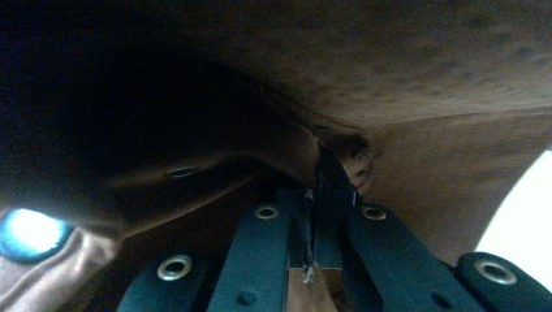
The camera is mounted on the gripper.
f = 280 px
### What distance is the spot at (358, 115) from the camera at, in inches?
5.1 in

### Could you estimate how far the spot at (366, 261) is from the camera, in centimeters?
6.1 cm

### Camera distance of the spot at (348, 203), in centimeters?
8.2 cm

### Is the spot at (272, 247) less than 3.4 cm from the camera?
no

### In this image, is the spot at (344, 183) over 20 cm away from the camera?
no

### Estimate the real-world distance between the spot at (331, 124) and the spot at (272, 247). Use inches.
3.4 in

